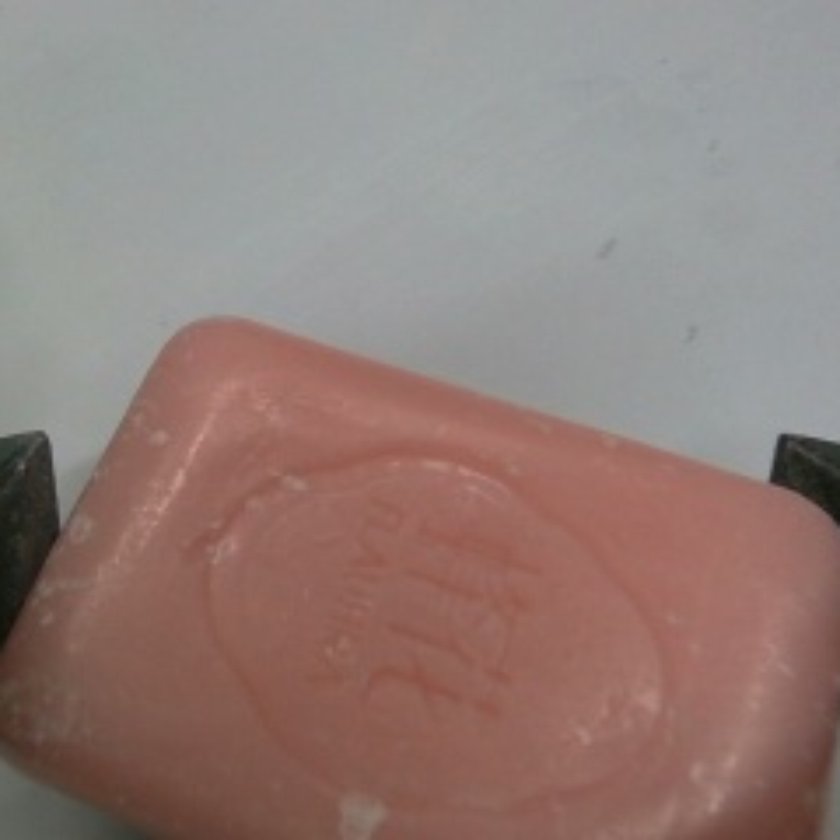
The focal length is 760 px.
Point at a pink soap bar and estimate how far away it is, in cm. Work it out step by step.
Pixel: (418, 617)
Edge pixels: (65, 537), (823, 774)
Size in the image = sqrt((823 - 65)^2 + (774 - 537)^2) = 794 px
True size: about 6.9 cm
Depth = focal length * true size / size in the image = 760 * 6.9 / 794 = 6.6 cm
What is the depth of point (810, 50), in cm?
16.6
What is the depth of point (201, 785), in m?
0.063
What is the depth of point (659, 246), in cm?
14.2
